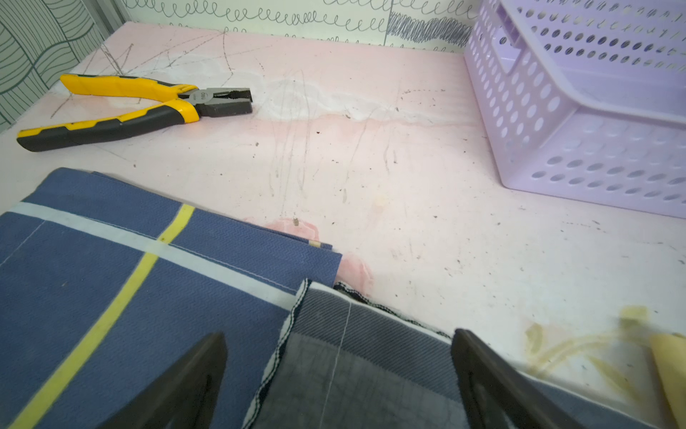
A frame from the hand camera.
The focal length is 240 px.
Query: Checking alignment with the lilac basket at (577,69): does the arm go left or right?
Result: right
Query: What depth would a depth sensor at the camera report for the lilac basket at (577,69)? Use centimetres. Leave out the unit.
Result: 32
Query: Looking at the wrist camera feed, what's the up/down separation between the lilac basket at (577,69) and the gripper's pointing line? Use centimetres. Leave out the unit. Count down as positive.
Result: -10
